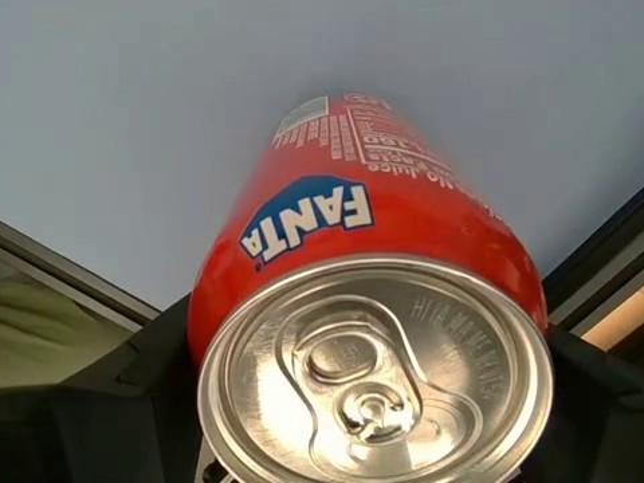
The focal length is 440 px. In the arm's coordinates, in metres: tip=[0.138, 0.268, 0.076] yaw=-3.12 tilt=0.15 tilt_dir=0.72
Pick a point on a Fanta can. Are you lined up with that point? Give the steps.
Fanta can: pixel (368, 322)
Going straight down, the gripper lands at: (356, 316)
Error right in the image ~ 0.002 m
Error up in the image ~ 0.025 m
Image right, in the arm's axes = (cos(yaw), sin(yaw)) = (cos(-3.12), sin(-3.12)) = (-1.000, -0.022)
Image up, in the arm's axes = (-sin(yaw), cos(yaw)) = (0.022, -1.000)
Move = error right * image right + error up * image up = 0.002 * (-1.000, -0.022) + 0.025 * (0.022, -1.000) = (-0.001, -0.025) m
Goal = tip + move = (0.138, 0.268) + (-0.001, -0.025) = (0.137, 0.243) m
Length of the move = sqrt((-0.001)**2 + (-0.025)**2) = 0.025 m
Lined up (within 0.02 m)? 0.025 >= 0.02, so no
